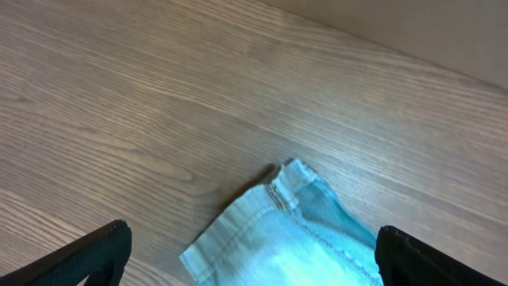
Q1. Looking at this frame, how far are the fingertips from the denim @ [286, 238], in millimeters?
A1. That's about 226 mm.

